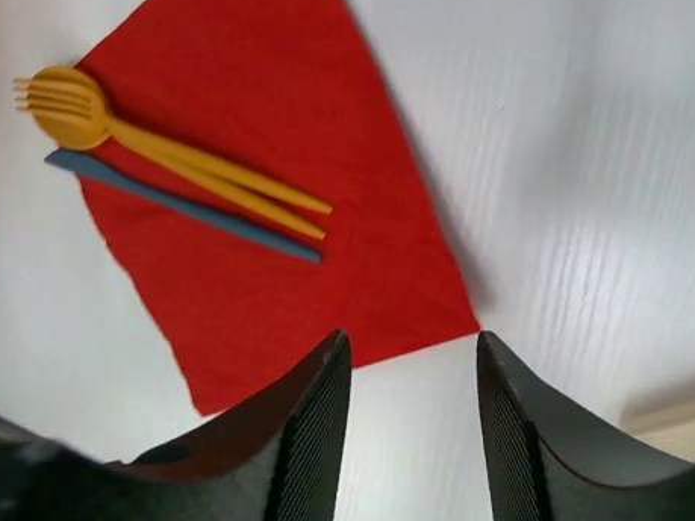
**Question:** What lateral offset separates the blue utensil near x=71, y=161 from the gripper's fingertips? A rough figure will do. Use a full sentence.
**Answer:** Laterally, the blue utensil near x=71, y=161 lies away from the gripper tips by 20 centimeters left.

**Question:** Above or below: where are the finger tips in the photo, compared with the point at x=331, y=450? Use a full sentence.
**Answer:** The finger tips appear above the point at x=331, y=450 in the photo.

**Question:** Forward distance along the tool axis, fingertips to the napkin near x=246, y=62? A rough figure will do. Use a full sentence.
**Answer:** The approach-axis offset between the TCP and the napkin near x=246, y=62 is 16 centimeters.

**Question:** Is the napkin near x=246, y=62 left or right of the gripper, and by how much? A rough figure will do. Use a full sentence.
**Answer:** The lateral move that lines the hand up with the napkin near x=246, y=62 is 8 centimeters left.

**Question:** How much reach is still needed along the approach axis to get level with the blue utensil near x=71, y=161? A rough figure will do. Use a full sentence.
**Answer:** Looking down the gripper's axis, the fingertips are behind the blue utensil near x=71, y=161 by 18 centimeters.

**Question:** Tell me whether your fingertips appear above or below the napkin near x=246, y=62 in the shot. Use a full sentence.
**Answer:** In the shot, the fingertips are below the napkin near x=246, y=62.

